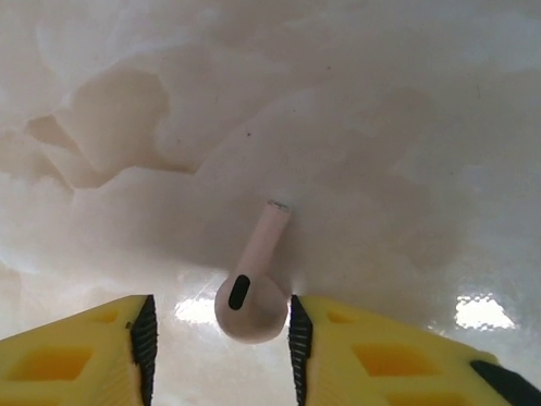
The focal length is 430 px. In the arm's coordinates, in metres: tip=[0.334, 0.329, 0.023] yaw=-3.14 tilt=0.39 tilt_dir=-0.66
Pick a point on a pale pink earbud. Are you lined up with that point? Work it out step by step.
Pale pink earbud: at (254, 296)
Spot straight below the gripper: (227, 310)
Error right in the image ≈ 0.006 m
Error up in the image ≈ 0.003 m
Image right, in the arm's axes = (cos(yaw), sin(yaw)) = (cos(-3.14), sin(-3.14)) = (-1.000, -0.002)
Image up, in the arm's axes = (-sin(yaw), cos(yaw)) = (0.002, -1.000)
Move = error right × image right + error up × image up = 0.006 × (-1.000, -0.002) + 0.003 × (0.002, -1.000) = (-0.006, -0.003) m
New position = tip + move = (0.334, 0.329) + (-0.006, -0.003) = (0.328, 0.326) m
Distance to move = √((-0.006)² + (-0.003)²) = 0.007 m
Lined up (within 0.02 m)? 0.007 < 0.02, so yes
